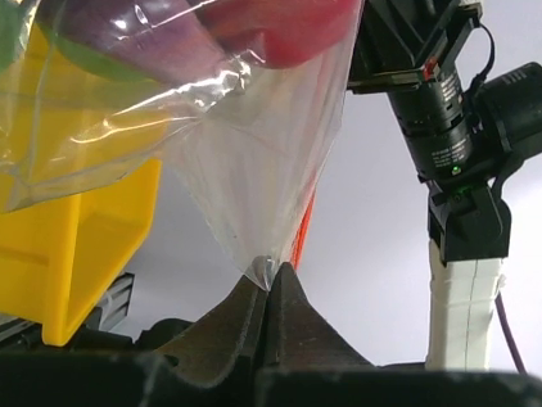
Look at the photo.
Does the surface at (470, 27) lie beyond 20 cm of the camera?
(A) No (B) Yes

B

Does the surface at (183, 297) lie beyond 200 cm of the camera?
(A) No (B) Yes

A

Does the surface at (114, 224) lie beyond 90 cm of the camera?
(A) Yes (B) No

B

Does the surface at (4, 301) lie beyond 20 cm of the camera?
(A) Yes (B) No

A

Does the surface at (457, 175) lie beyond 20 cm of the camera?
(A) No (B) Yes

B

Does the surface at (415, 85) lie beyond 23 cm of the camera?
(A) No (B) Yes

B

